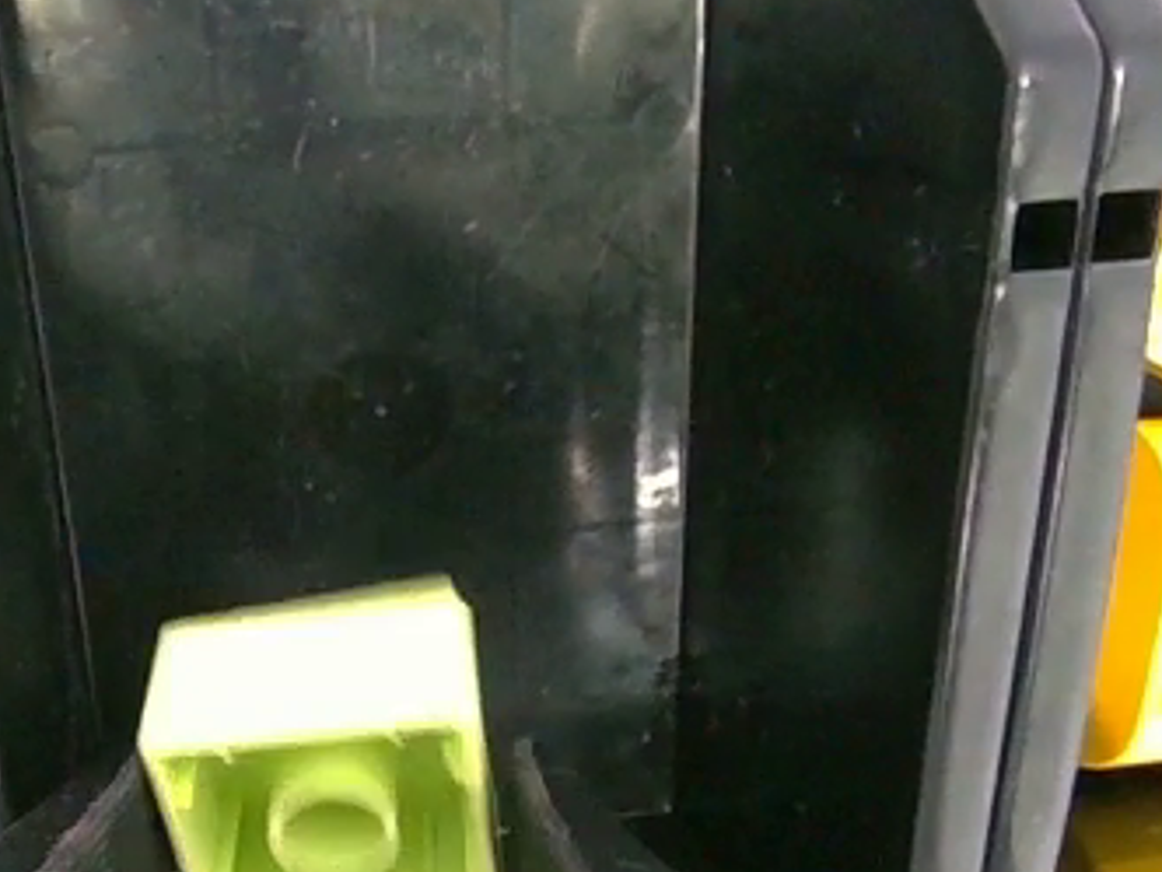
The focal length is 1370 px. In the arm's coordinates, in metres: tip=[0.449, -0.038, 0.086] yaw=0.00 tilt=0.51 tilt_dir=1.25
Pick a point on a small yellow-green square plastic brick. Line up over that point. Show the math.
Small yellow-green square plastic brick: at (313, 747)
Where the gripper would land: (336, 759)
Gap right in the picture ≈ -0.004 m
Gap up in the picture ≈ 0.008 m
Picture right, in the arm's axes = (cos(yaw), sin(yaw)) = (cos(0.00), sin(0.00)) = (1.000, 0.000)
Picture up, in the arm's axes = (-sin(yaw), cos(yaw)) = (0.000, 1.000)
Move = gap right × picture right + gap up × picture up = -0.004 × (1.000, 0.000) + 0.008 × (0.000, 1.000) = (-0.004, 0.008) m
Target = tip + move = (0.449, -0.038) + (-0.004, 0.008) = (0.445, -0.030) m
Length of the move = √((-0.004)² + 0.008²) = 0.009 m
Lined up already (within 0.02 m)? 0.009 < 0.02, so yes
